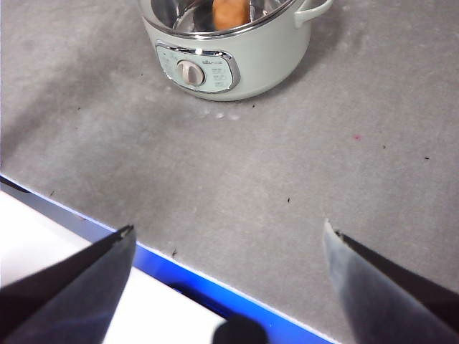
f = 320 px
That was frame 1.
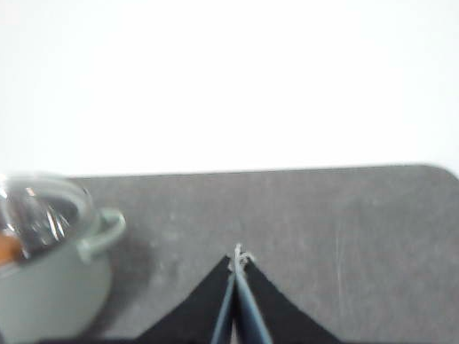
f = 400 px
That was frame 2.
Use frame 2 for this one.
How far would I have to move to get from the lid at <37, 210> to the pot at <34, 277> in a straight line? about 16.7 centimetres
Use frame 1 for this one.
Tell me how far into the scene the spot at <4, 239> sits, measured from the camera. about 45.6 centimetres
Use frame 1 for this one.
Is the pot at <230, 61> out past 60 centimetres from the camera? no
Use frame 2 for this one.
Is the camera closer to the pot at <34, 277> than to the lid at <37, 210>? yes
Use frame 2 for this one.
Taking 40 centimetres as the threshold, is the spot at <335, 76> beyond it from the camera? yes
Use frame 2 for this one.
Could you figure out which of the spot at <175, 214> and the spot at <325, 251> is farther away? the spot at <175, 214>
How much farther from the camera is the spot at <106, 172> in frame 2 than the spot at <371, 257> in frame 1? 77.1 centimetres
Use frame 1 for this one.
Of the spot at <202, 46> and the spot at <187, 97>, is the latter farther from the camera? yes
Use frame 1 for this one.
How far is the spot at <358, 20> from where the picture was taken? about 54.7 centimetres
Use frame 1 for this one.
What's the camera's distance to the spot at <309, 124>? about 46.8 centimetres
